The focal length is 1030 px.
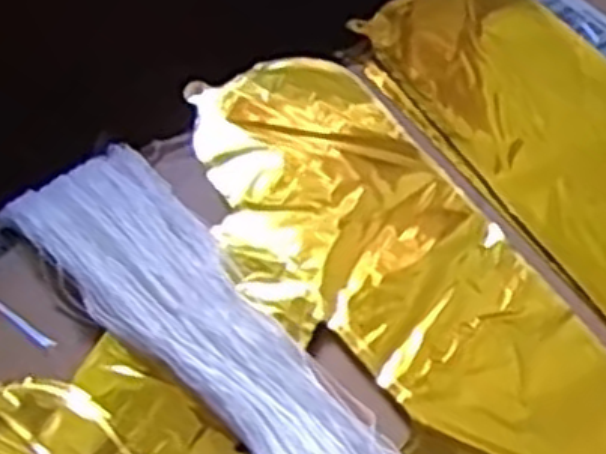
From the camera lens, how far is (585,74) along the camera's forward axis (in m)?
0.613

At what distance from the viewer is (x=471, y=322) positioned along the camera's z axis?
0.498 m

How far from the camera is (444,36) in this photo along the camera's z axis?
658mm

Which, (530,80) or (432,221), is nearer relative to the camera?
(432,221)

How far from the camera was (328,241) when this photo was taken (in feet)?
1.791

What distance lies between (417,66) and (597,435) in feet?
0.908

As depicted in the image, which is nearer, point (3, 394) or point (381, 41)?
point (3, 394)

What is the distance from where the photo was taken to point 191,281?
0.513m

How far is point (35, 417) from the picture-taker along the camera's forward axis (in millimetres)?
510

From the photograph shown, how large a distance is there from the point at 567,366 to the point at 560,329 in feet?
0.069

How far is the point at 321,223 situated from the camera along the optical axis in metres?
0.551

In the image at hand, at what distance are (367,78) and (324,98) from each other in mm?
34

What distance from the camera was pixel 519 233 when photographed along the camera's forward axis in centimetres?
54.0

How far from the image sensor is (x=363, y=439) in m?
0.442

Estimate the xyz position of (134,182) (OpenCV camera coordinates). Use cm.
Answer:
(-8.9, -2.4, 57.5)

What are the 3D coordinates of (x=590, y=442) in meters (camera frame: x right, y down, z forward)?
(0.128, 0.097, 0.450)

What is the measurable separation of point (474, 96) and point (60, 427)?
0.991 feet

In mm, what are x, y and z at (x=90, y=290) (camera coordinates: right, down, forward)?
(-102, 31, 524)

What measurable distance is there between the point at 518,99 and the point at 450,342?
182mm

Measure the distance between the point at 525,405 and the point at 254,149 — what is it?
0.223m
